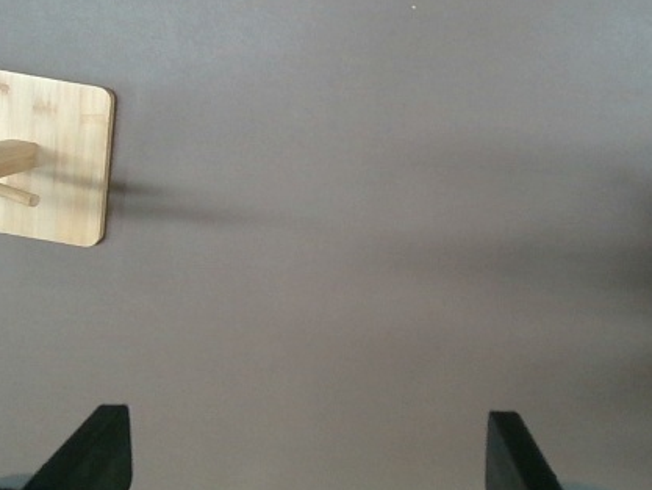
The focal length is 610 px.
Report the depth value at the spot at pixel (482, 229).
=> 60.9 centimetres
How far from the camera would you say the spot at pixel (102, 304) is?
=> 64.2 centimetres
what's the real distance the spot at pixel (449, 450) to the spot at pixel (646, 115)
=> 40.7 centimetres
